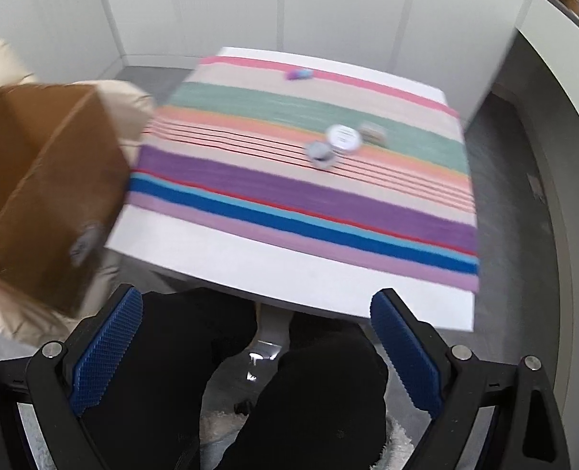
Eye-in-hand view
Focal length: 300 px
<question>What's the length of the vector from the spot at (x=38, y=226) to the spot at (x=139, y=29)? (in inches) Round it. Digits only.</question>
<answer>53</answer>
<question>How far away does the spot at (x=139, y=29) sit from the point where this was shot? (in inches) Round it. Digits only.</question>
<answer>41</answer>
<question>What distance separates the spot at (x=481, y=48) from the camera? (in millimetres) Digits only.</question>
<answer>782</answer>
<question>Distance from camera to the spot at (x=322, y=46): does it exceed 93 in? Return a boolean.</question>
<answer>false</answer>
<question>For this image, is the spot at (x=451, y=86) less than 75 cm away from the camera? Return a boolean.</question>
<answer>false</answer>
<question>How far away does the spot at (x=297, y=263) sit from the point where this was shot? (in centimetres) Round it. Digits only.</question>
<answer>39</answer>
